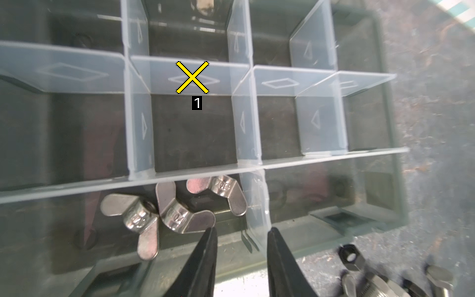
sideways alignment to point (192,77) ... Left: 1.3 in.
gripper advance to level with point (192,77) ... 2.5 in.
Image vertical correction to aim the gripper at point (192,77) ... Up.
